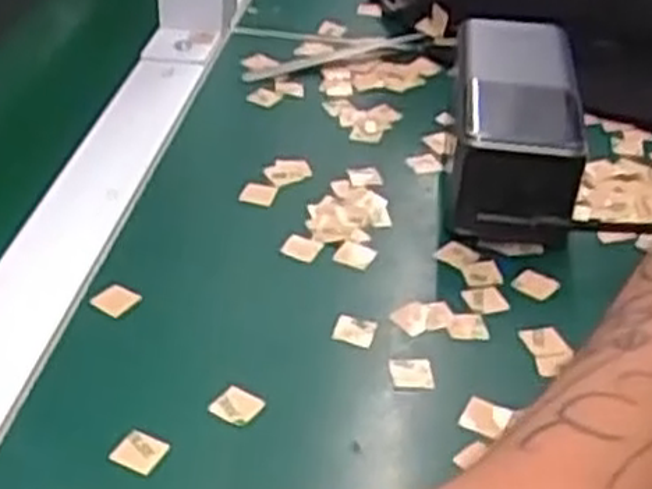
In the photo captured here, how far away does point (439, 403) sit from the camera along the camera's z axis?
1.206 feet

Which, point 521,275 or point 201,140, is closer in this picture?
point 521,275

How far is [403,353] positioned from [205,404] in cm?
8.0

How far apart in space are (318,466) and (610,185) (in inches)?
9.01

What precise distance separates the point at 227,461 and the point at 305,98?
10.83 inches

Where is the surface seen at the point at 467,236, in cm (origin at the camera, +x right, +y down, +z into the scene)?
(6.1, -0.3, 44.8)

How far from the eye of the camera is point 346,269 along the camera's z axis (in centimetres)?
43.0

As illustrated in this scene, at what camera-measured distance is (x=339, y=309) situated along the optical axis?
40.9 cm

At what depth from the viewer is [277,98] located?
56.1cm

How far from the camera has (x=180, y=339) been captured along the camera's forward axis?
15.02 inches

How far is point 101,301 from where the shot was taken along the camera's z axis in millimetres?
402

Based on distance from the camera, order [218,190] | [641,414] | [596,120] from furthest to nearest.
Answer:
[596,120]
[218,190]
[641,414]

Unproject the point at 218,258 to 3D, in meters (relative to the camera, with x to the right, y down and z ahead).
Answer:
(-0.046, 0.006, 0.429)

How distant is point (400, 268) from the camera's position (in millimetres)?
433

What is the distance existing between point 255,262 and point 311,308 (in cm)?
3.8

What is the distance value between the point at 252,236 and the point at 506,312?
4.58 inches

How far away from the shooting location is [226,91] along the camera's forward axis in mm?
563

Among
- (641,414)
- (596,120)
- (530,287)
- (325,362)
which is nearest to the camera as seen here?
(641,414)

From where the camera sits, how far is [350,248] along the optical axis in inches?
17.34

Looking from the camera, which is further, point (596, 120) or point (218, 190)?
point (596, 120)

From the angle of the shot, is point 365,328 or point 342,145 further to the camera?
point 342,145

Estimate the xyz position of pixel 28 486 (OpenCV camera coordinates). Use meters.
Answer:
(-0.097, 0.079, 0.321)

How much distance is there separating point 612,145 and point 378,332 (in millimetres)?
209
